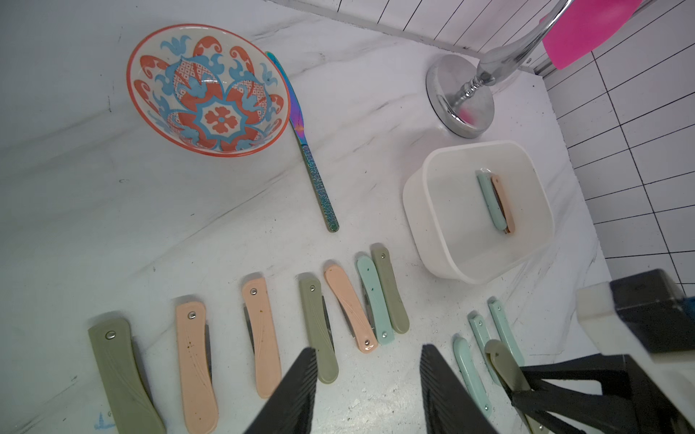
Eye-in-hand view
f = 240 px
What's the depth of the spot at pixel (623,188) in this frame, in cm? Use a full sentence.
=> The range from the camera to the spot at pixel (623,188) is 55.7 cm.
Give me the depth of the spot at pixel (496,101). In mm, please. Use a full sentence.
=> In camera coordinates, the spot at pixel (496,101) has a depth of 519 mm.
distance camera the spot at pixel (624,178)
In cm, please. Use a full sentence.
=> In this image, the depth of the spot at pixel (624,178) is roughly 55.5 cm.
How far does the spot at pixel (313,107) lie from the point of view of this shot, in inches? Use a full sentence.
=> From the lens, the spot at pixel (313,107) is about 12.5 in away.
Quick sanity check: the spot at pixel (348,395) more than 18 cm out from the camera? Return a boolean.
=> true
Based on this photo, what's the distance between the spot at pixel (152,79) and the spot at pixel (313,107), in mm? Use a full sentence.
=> Going straight from the spot at pixel (152,79) to the spot at pixel (313,107) covers 163 mm.
